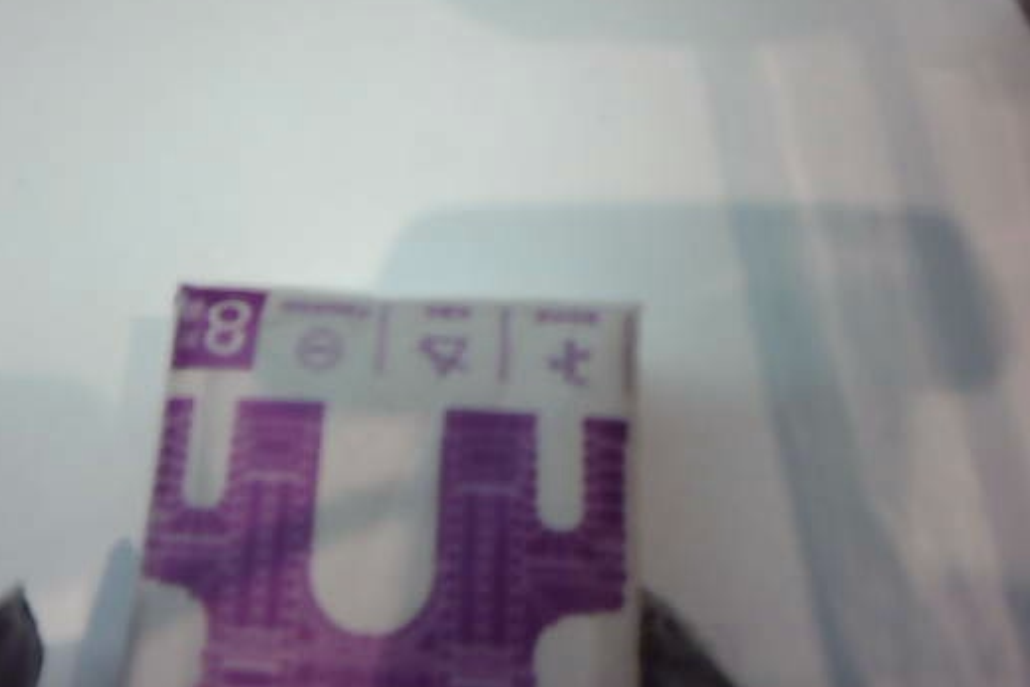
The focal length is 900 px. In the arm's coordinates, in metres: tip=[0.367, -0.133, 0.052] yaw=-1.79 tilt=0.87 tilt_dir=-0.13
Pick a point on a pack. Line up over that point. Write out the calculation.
Pack: at (399, 517)
Where the gripper would land: (327, 621)
Gap right in the image: about 0.008 m
Gap up in the image: about 0.010 m
Image right, in the arm's axes = (cos(yaw), sin(yaw)) = (cos(-1.79), sin(-1.79)) = (-0.217, -0.976)
Image up, in the arm's axes = (-sin(yaw), cos(yaw)) = (0.976, -0.217)
Move = gap right * image right + gap up * image up = 0.008 * (-0.217, -0.976) + 0.010 * (0.976, -0.217) = (0.008, -0.010) m
New position = tip + move = (0.367, -0.133) + (0.008, -0.010) = (0.375, -0.143) m
Length of the move = sqrt(0.008^2 + (-0.010)^2) = 0.013 m
Lined up to begin with (within 0.02 m)? 0.013 < 0.02, so yes
